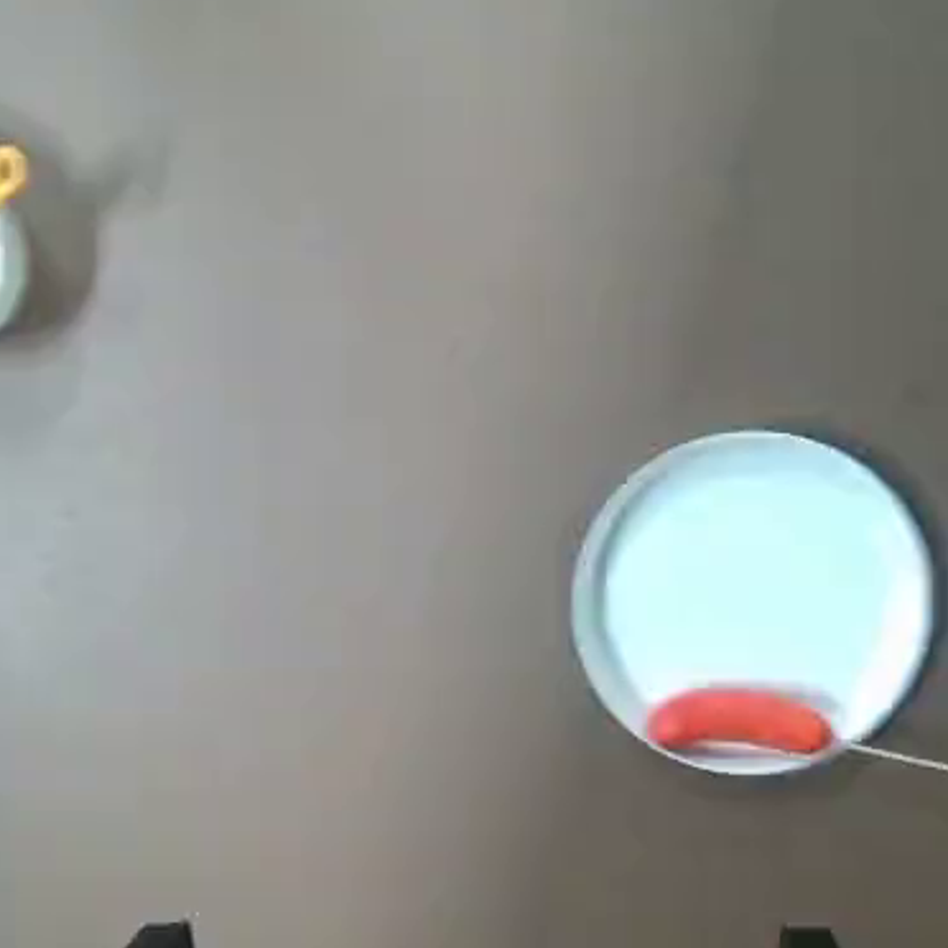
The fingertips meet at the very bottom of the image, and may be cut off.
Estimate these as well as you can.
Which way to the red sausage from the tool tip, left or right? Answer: right
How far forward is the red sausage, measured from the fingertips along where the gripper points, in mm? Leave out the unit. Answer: 361
